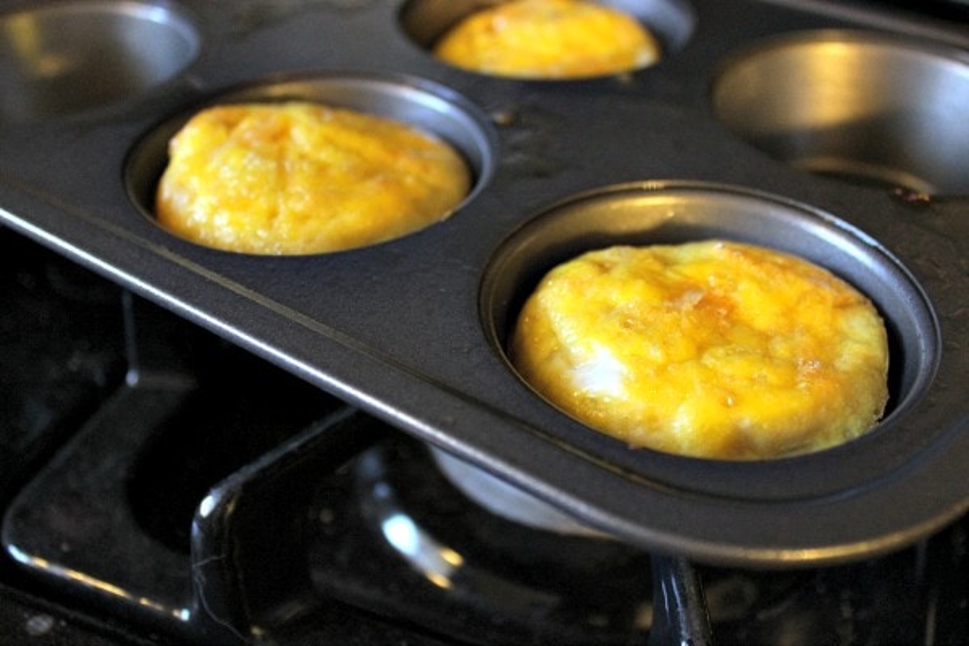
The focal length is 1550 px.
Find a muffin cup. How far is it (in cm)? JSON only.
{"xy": [740, 226], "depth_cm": 26.4}
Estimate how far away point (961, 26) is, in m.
0.31
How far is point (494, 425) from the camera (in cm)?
21.2
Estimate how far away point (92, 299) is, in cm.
31.3
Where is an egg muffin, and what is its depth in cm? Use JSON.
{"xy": [706, 351], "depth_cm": 23.9}
